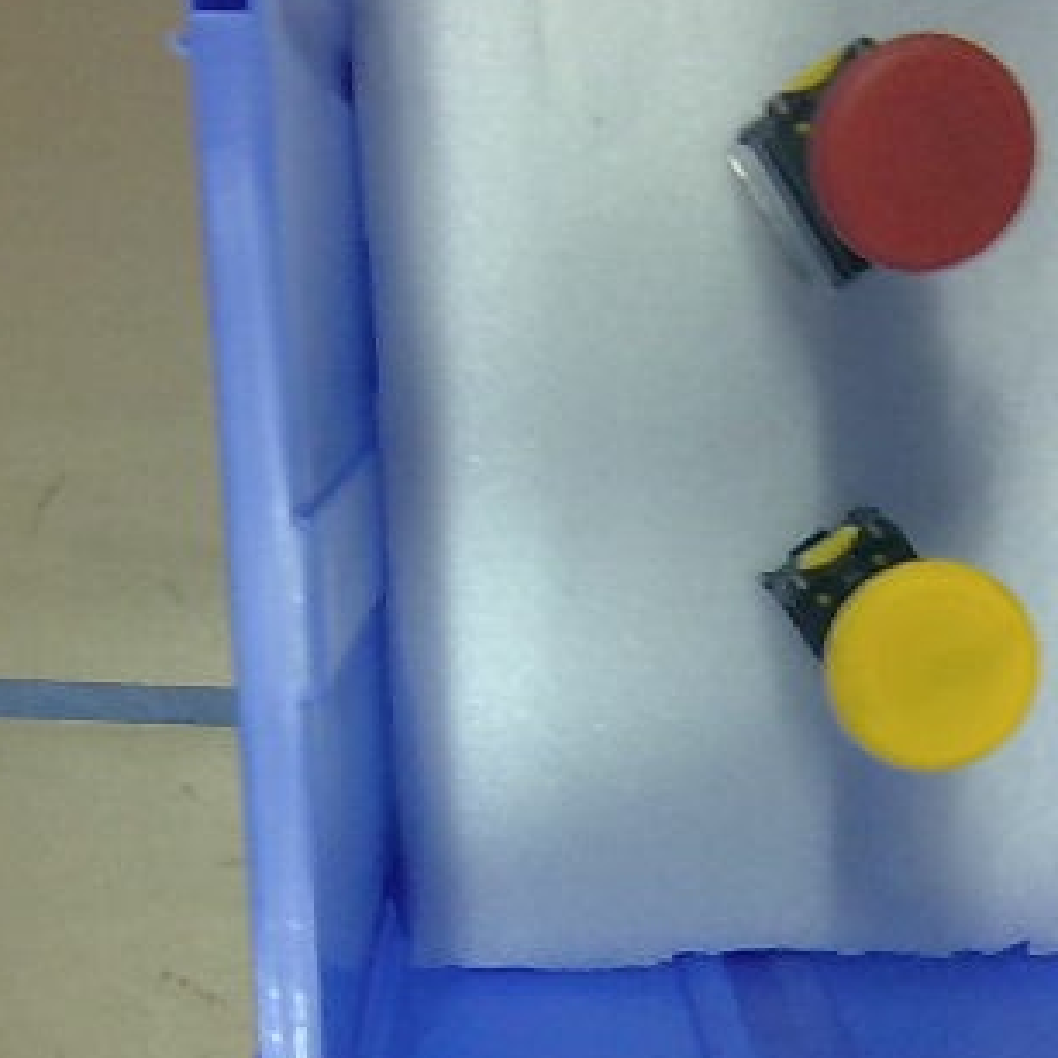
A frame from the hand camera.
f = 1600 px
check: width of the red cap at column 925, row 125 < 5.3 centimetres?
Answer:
Yep.
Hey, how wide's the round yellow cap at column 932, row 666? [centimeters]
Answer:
4
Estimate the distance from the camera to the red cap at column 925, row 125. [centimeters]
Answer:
27
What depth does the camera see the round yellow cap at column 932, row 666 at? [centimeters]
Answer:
28
